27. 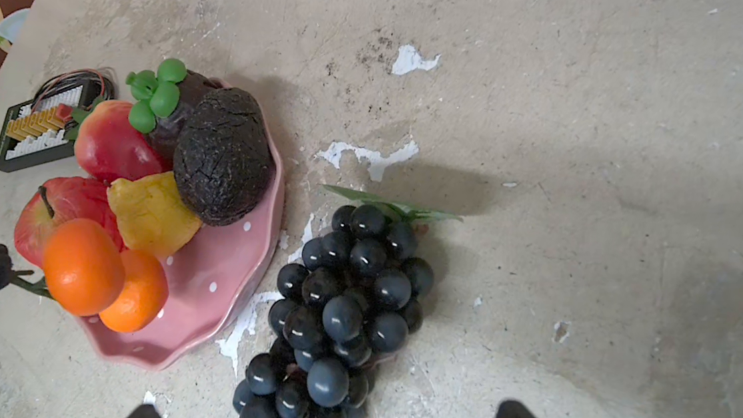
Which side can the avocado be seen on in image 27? Left
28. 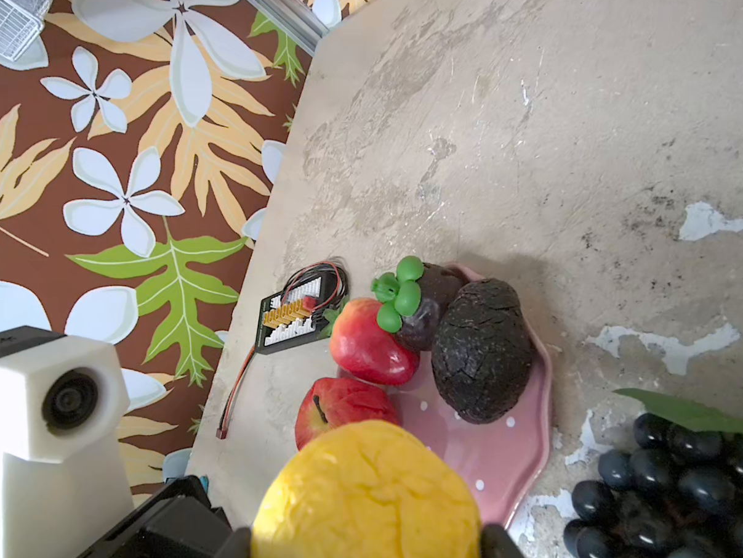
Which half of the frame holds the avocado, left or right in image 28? Right
